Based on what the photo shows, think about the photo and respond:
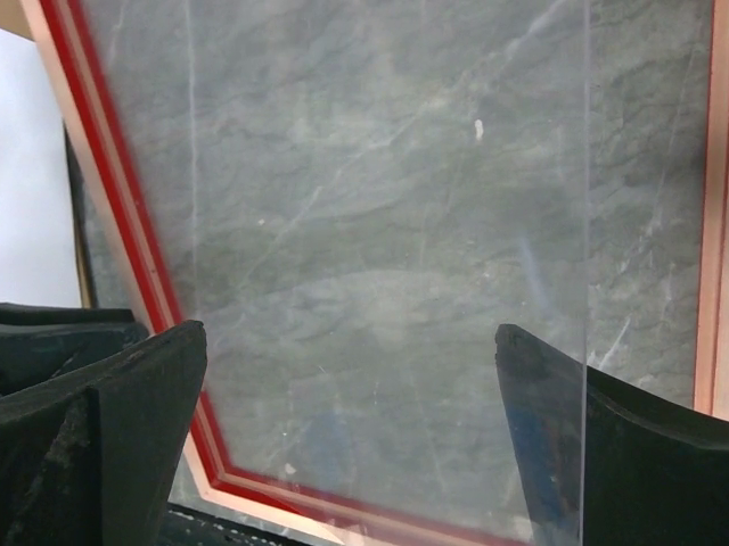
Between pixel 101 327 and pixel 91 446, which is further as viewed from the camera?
pixel 101 327

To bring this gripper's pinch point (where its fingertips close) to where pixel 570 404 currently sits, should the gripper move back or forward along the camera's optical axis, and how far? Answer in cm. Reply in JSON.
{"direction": "back", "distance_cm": 5.5}

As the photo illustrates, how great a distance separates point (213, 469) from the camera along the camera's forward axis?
0.377 metres

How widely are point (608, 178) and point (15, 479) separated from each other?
0.195 metres

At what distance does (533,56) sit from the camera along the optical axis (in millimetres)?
182

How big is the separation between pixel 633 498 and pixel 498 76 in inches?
6.40

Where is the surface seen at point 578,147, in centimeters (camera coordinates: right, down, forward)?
(8.2, -4.8, 18.7)

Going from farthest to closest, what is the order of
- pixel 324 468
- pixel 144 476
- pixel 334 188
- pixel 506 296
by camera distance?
pixel 324 468 > pixel 334 188 > pixel 506 296 > pixel 144 476

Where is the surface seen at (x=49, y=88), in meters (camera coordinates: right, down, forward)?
(-0.197, -0.116, 0.306)

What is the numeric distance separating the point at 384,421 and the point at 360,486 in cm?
6.3

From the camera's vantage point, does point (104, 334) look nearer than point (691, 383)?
No

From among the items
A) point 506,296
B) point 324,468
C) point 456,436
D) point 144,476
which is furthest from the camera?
point 324,468

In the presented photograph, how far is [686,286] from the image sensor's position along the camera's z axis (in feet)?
0.616

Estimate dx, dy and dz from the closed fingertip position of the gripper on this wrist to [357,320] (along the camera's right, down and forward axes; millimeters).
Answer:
(1, 8, 120)

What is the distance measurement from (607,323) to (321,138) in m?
0.153

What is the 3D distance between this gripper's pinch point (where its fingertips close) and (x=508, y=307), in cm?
10.4

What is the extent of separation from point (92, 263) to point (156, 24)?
0.619 feet

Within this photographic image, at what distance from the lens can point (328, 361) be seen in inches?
11.43

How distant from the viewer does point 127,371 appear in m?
0.102

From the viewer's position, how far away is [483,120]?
0.654ft

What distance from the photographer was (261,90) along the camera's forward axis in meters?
0.242

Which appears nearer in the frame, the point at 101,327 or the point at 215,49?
the point at 215,49

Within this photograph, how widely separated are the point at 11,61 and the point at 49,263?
0.483 ft

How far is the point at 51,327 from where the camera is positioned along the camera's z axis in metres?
0.296

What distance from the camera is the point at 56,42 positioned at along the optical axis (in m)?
0.271

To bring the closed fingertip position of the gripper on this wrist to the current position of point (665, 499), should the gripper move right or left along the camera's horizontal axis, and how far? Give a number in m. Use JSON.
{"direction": "right", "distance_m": 0.044}

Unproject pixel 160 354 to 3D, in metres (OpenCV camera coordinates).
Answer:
(-0.048, 0.019, 0.117)
